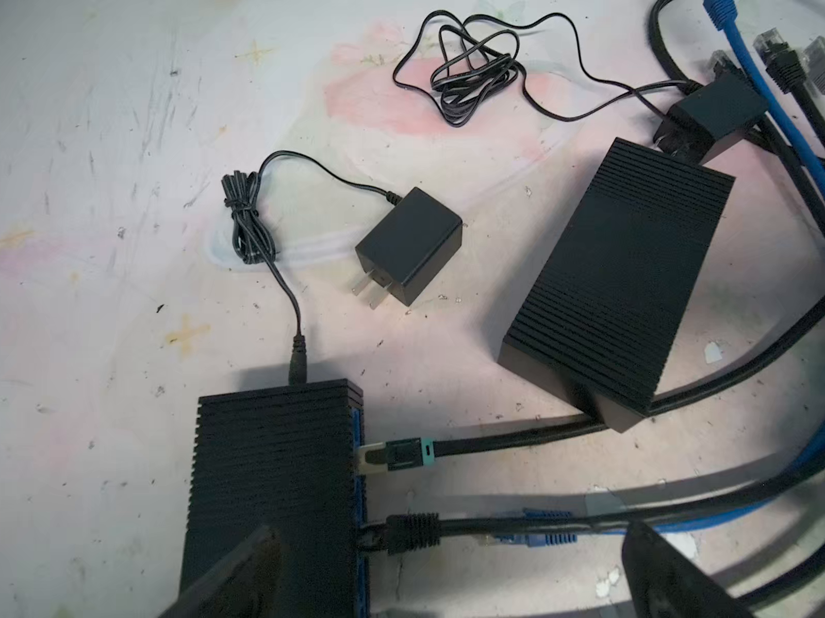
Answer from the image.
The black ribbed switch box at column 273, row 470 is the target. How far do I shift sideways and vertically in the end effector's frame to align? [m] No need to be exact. Move the gripper 0.07 meters to the left and 0.02 meters down.
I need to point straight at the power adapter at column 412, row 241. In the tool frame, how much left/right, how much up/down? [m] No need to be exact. To center the power adapter at column 412, row 241 on the tool axis, the gripper moves 0.02 meters to the left and 0.05 meters up.
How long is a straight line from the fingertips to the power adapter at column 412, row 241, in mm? 131 millimeters away.
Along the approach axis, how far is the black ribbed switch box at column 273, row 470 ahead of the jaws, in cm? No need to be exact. 4 centimeters from the fingertips.
